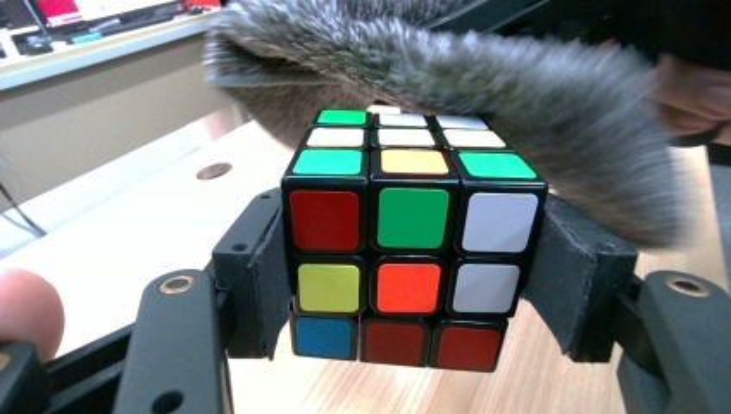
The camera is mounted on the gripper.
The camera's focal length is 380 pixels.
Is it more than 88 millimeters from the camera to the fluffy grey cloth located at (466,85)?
yes

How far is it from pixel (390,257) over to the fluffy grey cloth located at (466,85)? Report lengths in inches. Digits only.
3.1

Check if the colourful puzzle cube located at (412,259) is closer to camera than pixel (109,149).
yes

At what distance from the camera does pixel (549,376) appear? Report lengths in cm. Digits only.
21.0

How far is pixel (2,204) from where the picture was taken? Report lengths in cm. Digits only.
120.2

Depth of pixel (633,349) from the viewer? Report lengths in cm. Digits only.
5.5

